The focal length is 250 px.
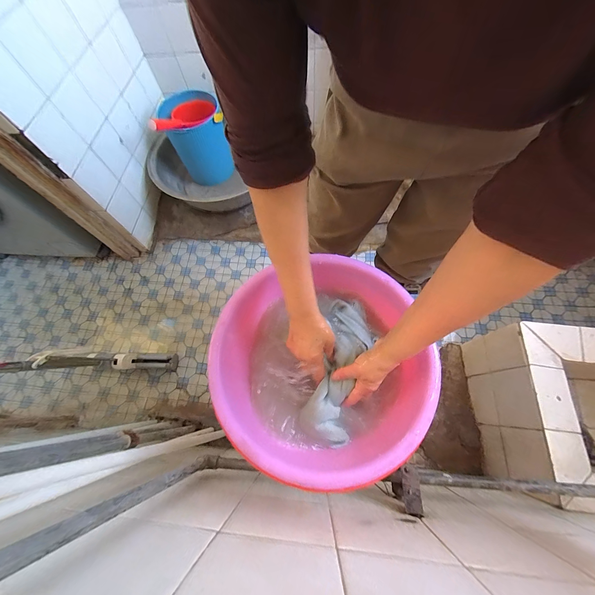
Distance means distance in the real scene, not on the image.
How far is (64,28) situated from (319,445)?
53.95 inches

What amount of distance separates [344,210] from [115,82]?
3.691ft

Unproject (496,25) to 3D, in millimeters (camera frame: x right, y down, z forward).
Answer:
(129, -177, 164)

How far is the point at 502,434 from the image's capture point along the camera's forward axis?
737mm

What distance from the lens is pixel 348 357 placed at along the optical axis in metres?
0.448

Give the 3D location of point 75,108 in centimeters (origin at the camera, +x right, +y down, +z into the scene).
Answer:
(-73.9, -62.9, 83.9)

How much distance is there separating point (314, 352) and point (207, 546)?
274 mm

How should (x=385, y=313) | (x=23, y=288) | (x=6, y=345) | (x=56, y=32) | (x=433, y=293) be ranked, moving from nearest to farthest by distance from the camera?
(x=433, y=293) < (x=385, y=313) < (x=56, y=32) < (x=6, y=345) < (x=23, y=288)

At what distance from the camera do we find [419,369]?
0.401 meters

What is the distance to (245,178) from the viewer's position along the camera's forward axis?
1.001ft

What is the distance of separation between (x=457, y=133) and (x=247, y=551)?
1.857 ft

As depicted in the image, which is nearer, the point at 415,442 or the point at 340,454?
the point at 415,442

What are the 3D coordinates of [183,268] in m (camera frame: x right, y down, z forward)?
(-0.555, -0.141, 1.228)

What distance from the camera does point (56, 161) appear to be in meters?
0.796

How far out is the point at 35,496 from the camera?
296 mm

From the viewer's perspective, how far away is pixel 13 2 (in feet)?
2.161

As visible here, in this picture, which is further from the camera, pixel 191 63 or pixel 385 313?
pixel 191 63

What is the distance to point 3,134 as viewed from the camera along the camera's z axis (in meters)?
0.737

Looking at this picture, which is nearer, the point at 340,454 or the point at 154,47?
the point at 340,454

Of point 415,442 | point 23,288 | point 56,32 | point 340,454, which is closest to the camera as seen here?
point 415,442

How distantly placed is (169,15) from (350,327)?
150.1cm

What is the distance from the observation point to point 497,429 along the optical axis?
0.761m

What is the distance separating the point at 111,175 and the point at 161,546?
1.212 m
